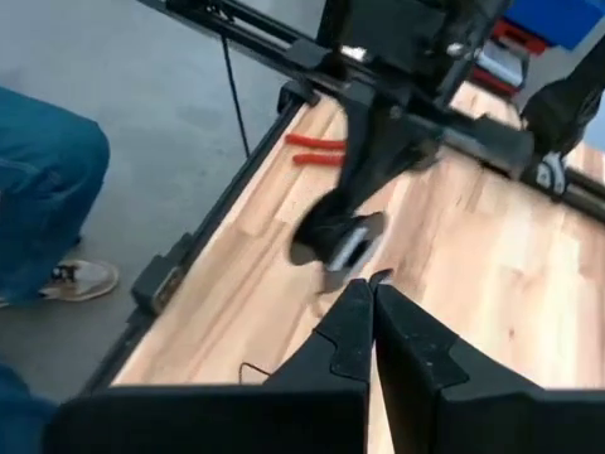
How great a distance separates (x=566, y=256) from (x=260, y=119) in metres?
1.264

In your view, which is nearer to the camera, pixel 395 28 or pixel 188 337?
pixel 395 28

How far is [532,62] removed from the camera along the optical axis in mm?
1982

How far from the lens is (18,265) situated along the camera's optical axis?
0.921 meters

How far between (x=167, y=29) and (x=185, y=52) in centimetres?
15.2

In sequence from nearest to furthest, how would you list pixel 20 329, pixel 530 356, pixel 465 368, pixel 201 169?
pixel 465 368, pixel 530 356, pixel 20 329, pixel 201 169

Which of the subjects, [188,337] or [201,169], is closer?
[188,337]

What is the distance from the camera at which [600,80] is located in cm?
48.8

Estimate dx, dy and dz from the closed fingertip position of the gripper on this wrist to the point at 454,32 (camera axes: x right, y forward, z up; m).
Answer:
(0.064, 0.109, 0.126)

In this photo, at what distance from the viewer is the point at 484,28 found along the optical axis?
0.833ft

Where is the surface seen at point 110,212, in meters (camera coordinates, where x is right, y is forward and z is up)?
(-0.596, 1.318, 0.045)

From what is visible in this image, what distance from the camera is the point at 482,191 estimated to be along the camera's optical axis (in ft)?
2.056

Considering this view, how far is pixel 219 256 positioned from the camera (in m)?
0.494

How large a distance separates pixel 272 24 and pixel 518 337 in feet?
2.029

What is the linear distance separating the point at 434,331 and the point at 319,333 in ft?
0.070

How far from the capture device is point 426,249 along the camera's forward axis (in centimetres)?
55.4

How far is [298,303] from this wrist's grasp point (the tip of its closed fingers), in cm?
38.3

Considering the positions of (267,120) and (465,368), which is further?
(267,120)

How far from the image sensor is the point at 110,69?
160.3cm

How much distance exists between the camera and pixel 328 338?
0.235 feet

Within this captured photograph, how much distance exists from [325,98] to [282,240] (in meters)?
0.270

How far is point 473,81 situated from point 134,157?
1.545m

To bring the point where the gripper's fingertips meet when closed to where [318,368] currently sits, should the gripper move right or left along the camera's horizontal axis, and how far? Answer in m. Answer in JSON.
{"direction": "left", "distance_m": 0.017}

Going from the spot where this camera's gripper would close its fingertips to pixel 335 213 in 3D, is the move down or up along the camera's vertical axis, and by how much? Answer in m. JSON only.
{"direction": "up", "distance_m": 0.028}

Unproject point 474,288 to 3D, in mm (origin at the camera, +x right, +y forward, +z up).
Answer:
(234, 537, -83)

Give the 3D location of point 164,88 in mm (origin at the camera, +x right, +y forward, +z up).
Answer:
(-526, 1609, 530)

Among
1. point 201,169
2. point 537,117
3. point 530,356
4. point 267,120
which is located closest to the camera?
point 530,356
